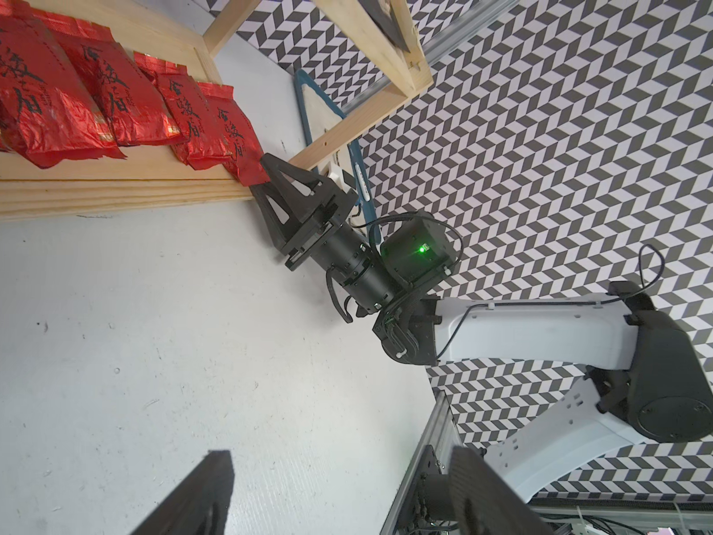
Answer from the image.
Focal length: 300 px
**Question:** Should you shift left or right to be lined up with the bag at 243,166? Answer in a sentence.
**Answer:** Horizontally, the bag at 243,166 is offset from the gripper to the left.

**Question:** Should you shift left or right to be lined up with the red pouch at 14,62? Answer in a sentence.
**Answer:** Horizontally, the red pouch at 14,62 is offset from the gripper to the left.

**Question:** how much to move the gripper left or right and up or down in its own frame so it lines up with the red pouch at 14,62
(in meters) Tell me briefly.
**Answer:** You'd move 0.178 m left and 0.118 m up.

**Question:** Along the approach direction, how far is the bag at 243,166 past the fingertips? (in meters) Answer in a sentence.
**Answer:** The axial distance from the jaws to the bag at 243,166 is 0.287 m.

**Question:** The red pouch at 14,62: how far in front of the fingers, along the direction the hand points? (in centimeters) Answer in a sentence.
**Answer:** Along where the gripper points, the separation between its tips and the red pouch at 14,62 is 14.5 cm.

